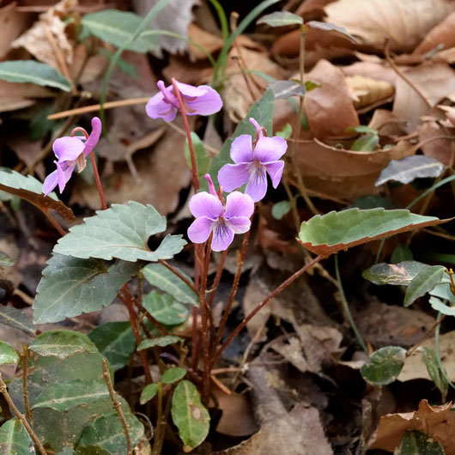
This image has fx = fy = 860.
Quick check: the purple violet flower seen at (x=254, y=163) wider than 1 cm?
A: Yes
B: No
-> A
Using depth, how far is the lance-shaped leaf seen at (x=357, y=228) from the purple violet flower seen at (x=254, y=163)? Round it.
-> 3 cm
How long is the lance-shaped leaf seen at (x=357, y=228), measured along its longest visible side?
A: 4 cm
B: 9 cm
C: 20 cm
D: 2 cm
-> A
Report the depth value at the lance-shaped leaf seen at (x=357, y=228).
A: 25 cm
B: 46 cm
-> A
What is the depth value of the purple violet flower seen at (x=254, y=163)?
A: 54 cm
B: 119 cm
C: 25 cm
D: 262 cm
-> C
